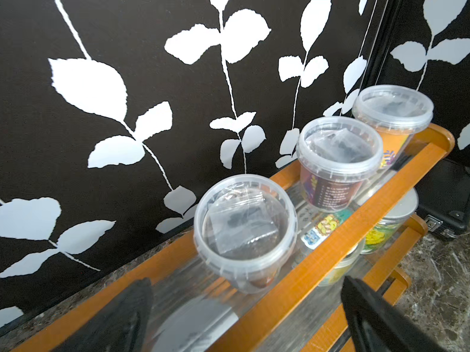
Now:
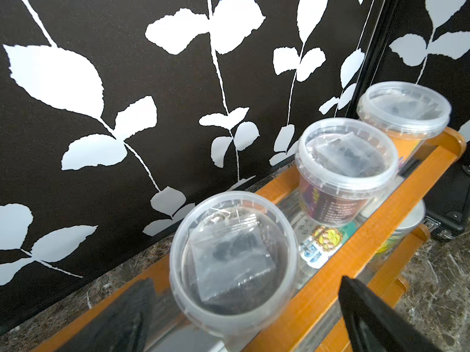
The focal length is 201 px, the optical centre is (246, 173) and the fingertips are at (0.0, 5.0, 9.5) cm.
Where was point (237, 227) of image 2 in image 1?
[247, 202]
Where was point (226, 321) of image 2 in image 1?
[238, 265]
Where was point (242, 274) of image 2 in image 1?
[251, 235]
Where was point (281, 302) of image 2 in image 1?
[282, 254]
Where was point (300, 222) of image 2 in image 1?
[301, 210]
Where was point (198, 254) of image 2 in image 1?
[216, 222]
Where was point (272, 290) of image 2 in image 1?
[274, 245]
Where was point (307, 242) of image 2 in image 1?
[307, 227]
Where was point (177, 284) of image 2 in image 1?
[201, 242]
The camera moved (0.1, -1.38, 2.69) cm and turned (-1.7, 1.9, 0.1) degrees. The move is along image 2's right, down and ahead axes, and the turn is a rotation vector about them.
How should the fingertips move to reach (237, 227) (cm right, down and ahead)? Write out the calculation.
Match in image 1: (247, 202)
Lens distortion: small
Without the rotation = (247, 202) rotated by (1.7, -1.9, -0.1) degrees = (240, 196)
Shift in y = 196 - 227 = -31 px
Pixels from centre = 196 - 173 = 23 px
Depth = (focal length · move down - pixels from centre · move ahead) / shift = (201 · (-1.38) - 23 · 2.69) / (-31) = (-277.38 - 61.87) / (-31) = -339.25 / (-31) = 10.9 cm
Right of the camera ≈ -0.5 cm
Down from the camera ≈ 2.7 cm
Offset = (right, down, depth) - fingertips = (-0.5, 2.7, 10.9) - (0.0, 5.0, 9.5) = (-0.5, -2.3, 1.4) cm
Would closing now pinch that exact spot? no
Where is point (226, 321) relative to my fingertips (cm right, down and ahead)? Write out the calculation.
Match in image 1: (238, 265)
Lens distortion: small
Without the rotation = (238, 265) rotated by (1.7, -1.9, -0.1) degrees = (232, 258)
Shift in y = 258 - 321 = -63 px
Pixels from centre = 258 - 173 = 85 px
Depth = (focal length · move down - pixels from centre · move ahead) / shift = (201 · (-1.38) - 85 · 2.69) / (-63) = (-277.38 - 228.65) / (-63) = -506.03 / (-63) = 8.0 cm
Right of the camera ≈ -0.8 cm
Down from the camera ≈ 5.6 cm
Offset = (right, down, depth) - fingertips = (-0.8, 5.6, 8.0) - (0.0, 5.0, 9.5) = (-0.8, 0.6, -1.5) cm
Would closing now pinch that exact spot? yes
